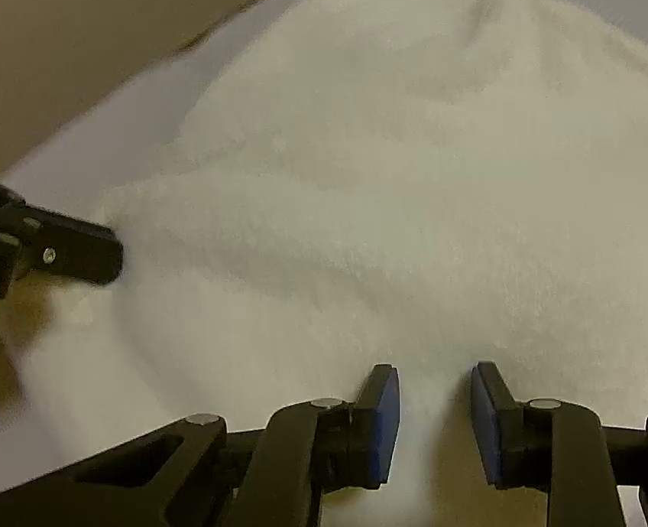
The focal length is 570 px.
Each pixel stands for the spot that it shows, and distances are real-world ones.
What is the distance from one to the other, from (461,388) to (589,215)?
7.9cm

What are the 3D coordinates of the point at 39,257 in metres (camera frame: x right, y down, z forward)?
(-0.100, -0.002, 0.177)

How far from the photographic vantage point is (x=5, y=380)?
214 mm

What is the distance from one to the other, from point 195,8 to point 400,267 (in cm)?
103.4

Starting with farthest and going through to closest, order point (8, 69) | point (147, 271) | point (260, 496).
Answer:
point (8, 69), point (147, 271), point (260, 496)

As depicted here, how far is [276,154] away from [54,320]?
0.362 ft

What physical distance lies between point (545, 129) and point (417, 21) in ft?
0.258

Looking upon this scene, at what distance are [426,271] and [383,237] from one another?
0.062 ft

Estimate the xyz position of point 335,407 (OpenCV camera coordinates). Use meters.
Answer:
(0.002, 0.026, 0.101)

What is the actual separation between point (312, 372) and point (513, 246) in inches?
2.92

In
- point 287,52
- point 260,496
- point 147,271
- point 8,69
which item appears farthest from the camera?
point 8,69

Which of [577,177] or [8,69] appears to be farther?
[8,69]

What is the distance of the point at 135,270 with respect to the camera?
0.639ft

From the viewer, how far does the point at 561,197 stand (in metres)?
0.180

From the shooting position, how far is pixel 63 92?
98.3cm

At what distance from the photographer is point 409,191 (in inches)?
7.36

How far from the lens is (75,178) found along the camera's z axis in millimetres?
269

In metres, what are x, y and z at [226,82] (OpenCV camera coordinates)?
(-0.043, -0.076, 0.230)

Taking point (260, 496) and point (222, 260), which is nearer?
point (260, 496)

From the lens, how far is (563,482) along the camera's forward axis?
0.223ft

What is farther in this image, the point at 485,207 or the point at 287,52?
the point at 287,52

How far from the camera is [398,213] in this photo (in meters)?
0.182

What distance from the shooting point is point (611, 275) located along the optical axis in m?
0.163
